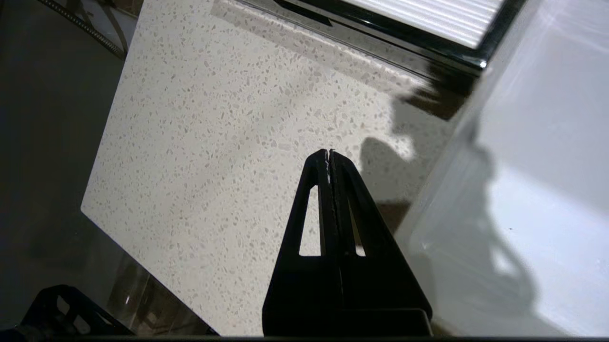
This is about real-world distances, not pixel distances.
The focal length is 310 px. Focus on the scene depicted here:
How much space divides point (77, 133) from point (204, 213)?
0.878m

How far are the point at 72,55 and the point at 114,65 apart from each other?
21.7 cm

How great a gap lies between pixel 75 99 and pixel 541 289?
44.85 inches

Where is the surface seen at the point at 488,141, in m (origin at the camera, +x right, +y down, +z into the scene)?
(0.122, -0.019, 0.201)

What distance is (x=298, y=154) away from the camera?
24.6 centimetres

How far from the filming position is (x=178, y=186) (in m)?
0.297

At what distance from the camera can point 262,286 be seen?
0.867 ft

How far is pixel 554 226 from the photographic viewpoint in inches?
7.55

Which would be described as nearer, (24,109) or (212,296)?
(212,296)

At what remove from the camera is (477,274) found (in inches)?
8.15

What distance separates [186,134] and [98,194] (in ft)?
0.481

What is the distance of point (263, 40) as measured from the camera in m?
0.254

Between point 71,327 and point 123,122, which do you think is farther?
point 71,327

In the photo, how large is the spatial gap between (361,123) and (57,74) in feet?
3.579

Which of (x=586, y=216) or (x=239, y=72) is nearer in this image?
(x=586, y=216)

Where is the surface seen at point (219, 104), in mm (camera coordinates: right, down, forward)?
(-77, -59, 274)

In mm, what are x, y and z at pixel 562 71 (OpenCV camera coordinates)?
(160, -62, 187)

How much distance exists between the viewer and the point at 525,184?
0.641 feet

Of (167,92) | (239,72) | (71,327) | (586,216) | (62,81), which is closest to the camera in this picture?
(586,216)

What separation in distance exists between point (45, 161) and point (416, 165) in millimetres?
1194

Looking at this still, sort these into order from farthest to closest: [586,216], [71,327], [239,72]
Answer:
[71,327]
[239,72]
[586,216]

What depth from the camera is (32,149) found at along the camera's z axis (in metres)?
0.999

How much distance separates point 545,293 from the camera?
0.196 metres
